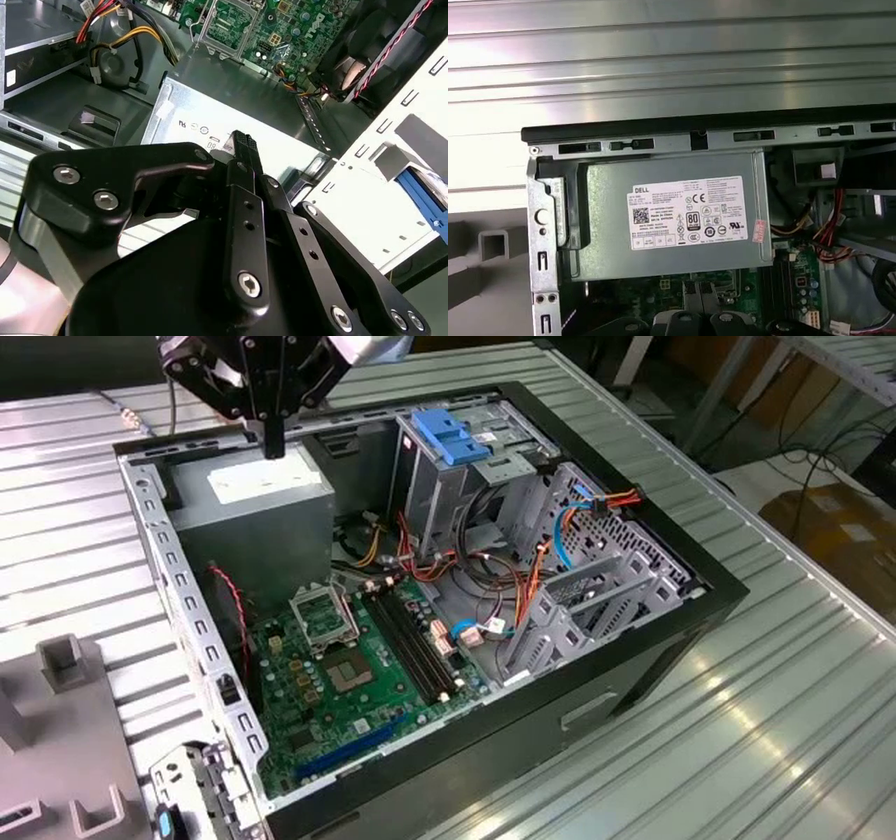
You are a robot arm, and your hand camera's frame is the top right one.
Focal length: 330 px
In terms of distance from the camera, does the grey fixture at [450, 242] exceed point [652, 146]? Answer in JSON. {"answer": true}
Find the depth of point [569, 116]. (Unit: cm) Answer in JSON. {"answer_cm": 37.9}
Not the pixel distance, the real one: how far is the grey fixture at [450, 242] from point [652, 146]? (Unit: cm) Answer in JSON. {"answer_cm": 27.2}
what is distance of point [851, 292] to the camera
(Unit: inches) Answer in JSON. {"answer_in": 14.3}
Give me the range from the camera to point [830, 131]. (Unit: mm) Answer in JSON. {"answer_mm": 211}
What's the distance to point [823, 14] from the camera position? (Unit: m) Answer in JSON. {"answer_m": 0.389}
